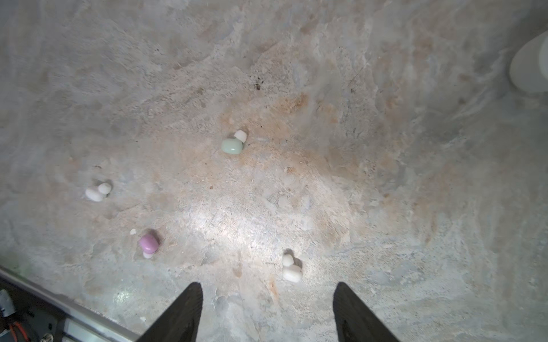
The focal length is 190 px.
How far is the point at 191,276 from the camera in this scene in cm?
23.1

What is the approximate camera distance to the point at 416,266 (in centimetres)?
18.6

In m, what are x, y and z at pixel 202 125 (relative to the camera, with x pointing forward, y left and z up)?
(0.205, 0.066, 0.059)

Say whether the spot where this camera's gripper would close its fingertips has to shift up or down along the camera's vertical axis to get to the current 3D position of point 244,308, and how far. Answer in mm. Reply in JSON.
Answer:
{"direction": "down", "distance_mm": 84}

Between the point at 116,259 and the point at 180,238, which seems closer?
the point at 180,238

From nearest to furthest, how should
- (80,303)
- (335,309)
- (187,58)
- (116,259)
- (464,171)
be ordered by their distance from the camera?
(335,309) < (464,171) < (187,58) < (116,259) < (80,303)

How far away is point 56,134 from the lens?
238mm

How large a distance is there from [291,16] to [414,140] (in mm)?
155

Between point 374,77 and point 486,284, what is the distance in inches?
8.14

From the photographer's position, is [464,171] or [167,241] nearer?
[464,171]

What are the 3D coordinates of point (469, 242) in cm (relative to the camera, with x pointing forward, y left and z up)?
(17.6, -18.9, -4.9)

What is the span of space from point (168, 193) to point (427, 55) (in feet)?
0.92

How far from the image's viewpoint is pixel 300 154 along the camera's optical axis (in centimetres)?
19.2

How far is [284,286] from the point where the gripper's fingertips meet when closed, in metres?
0.13

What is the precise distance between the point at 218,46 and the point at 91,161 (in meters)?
0.20

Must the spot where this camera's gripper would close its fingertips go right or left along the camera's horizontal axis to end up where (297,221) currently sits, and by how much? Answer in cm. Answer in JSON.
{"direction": "right", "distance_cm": 3.6}

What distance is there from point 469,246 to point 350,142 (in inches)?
5.55

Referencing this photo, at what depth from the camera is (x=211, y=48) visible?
0.19 m

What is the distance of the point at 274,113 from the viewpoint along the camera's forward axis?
191 mm

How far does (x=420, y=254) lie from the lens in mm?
184

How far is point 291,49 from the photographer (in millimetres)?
181

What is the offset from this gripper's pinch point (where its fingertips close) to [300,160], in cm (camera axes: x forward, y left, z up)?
(9.8, -3.8, 7.3)

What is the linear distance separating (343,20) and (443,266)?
0.23 metres

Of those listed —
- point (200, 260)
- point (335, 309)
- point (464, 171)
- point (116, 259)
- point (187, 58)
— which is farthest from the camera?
point (116, 259)

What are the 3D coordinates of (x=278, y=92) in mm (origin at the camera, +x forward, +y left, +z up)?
(188, -14, 84)

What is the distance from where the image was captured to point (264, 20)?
0.18 metres

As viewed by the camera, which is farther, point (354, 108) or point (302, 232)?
point (302, 232)
